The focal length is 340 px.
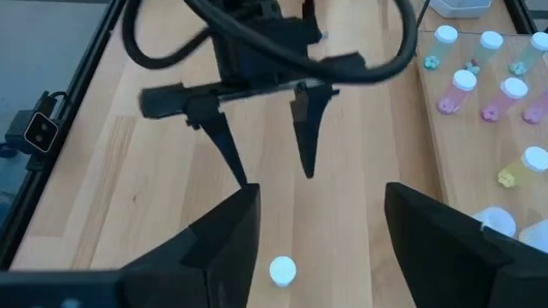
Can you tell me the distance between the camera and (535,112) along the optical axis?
40.7 centimetres

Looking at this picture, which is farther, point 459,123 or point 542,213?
point 459,123

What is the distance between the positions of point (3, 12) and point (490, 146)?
92.36 inches

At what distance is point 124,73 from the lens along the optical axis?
54.7 cm

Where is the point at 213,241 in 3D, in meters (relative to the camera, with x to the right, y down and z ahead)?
(-0.012, 0.017, 0.068)

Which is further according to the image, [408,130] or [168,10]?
[168,10]

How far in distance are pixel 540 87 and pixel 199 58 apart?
0.517m

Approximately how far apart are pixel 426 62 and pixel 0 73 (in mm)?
1895

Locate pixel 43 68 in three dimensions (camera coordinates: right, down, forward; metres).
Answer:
(-1.087, -0.405, 1.605)

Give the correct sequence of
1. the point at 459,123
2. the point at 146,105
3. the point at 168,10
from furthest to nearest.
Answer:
1. the point at 168,10
2. the point at 459,123
3. the point at 146,105

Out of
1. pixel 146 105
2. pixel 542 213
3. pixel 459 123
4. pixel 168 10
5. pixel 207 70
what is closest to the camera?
pixel 146 105

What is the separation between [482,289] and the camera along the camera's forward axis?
0.059 meters

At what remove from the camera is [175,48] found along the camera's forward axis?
0.570 m

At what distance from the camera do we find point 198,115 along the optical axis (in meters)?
0.255

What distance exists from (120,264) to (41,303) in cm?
42.0

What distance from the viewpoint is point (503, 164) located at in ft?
1.303

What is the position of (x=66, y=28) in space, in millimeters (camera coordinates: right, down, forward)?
(-1065, -647, 1729)

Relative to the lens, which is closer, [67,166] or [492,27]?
[67,166]

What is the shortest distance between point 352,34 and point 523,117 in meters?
0.293

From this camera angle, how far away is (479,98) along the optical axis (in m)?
0.444

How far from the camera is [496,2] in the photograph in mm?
592

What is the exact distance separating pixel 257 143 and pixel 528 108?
1.196 ft

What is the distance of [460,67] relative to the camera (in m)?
0.469
